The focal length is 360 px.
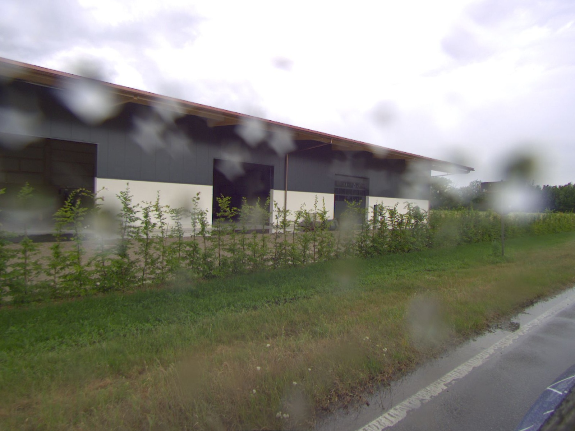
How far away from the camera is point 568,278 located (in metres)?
7.85

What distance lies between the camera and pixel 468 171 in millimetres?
46047

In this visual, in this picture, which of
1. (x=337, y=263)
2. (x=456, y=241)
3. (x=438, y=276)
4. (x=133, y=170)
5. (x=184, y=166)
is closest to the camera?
(x=438, y=276)

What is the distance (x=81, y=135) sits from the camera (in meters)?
20.1

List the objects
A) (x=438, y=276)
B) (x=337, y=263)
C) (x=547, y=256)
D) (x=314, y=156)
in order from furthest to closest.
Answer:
(x=314, y=156) > (x=547, y=256) > (x=337, y=263) > (x=438, y=276)

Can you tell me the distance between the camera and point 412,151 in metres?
35.5

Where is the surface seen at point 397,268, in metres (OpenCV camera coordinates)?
(3.23, 1.51, 10.67)

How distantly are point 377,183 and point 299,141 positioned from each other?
12818 mm

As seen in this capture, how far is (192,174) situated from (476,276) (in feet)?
65.8

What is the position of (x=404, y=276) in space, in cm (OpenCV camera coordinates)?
(318, 159, 993)

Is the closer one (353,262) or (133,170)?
(353,262)

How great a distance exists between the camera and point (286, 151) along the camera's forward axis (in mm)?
31111

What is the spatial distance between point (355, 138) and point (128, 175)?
57.4 feet

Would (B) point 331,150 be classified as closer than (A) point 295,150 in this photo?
No

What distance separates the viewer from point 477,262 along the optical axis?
39.1 ft

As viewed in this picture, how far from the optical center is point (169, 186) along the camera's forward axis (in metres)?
24.0

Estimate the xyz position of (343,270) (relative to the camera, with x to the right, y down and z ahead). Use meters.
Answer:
(1.49, 1.42, 9.72)

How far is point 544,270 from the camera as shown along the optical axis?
8.54 m

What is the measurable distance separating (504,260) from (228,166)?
44.4 m

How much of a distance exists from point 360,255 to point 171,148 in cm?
1705

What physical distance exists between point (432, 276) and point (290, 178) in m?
23.2

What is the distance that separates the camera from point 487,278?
8.08 metres
